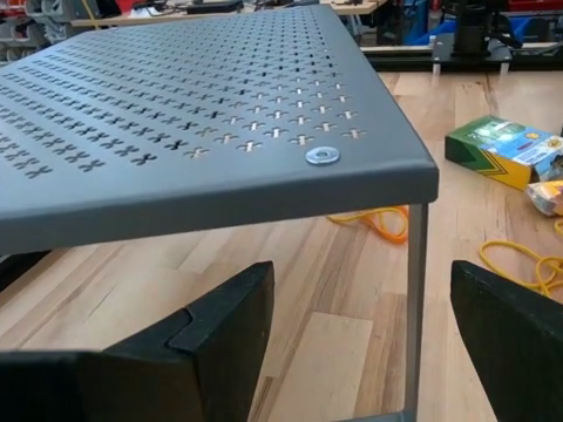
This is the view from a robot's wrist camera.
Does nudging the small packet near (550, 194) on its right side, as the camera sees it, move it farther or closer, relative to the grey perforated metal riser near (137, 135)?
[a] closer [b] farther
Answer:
a
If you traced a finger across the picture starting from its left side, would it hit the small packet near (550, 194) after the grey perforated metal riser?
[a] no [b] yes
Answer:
b
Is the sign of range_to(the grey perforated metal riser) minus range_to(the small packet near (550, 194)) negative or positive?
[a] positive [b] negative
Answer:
b
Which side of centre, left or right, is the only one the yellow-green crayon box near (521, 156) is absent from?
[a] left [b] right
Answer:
a
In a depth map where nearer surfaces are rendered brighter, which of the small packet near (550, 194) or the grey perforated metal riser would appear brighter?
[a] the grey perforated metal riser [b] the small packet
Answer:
a
